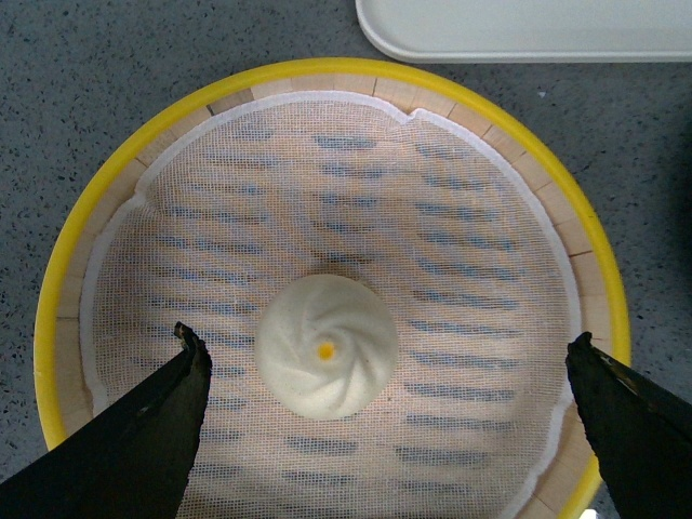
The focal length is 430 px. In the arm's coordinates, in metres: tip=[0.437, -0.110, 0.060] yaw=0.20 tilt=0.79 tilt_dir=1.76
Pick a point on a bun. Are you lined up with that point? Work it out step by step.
Bun: at (325, 360)
Where the gripper would land if lowered straight down: (369, 358)
Gap right in the image ~ -0.015 m
Gap up in the image ~ -0.001 m
Image right, in the arm's axes = (cos(yaw), sin(yaw)) = (cos(0.20), sin(0.20)) = (0.980, 0.199)
Image up, in the arm's axes = (-sin(yaw), cos(yaw)) = (-0.199, 0.980)
Move = gap right * image right + gap up * image up = -0.015 * (0.980, 0.199) + (-0.001) * (-0.199, 0.980) = (-0.015, -0.004) m
Target = tip + move = (0.437, -0.110) + (-0.015, -0.004) = (0.422, -0.114) m
Length of the move = sqrt((-0.015)**2 + (-0.004)**2) = 0.016 m
Lined up (within 0.02 m)? 0.016 < 0.02, so yes
